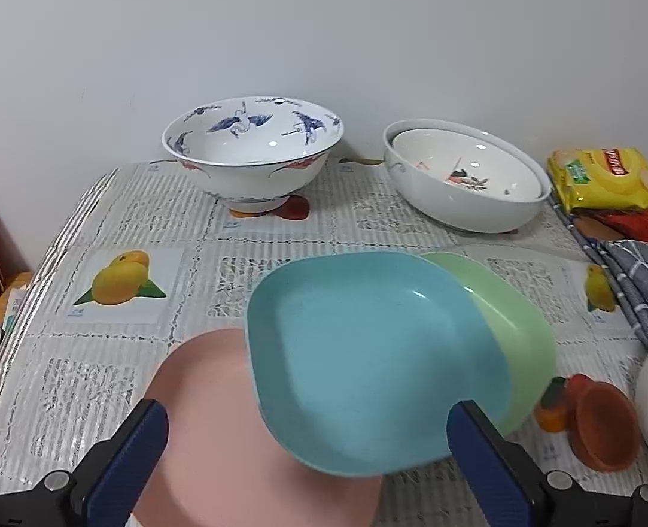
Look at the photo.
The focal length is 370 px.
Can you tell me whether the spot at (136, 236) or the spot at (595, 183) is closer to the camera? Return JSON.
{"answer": "spot at (136, 236)"}
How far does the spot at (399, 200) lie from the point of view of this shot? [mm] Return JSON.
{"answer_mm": 417}
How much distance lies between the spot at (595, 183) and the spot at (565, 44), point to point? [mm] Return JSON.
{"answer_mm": 207}
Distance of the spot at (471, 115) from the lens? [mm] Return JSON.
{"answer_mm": 452}
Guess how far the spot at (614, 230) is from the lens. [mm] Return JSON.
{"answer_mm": 424}
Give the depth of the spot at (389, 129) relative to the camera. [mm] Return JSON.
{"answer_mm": 403}
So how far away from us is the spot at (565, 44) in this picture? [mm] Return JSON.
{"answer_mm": 371}
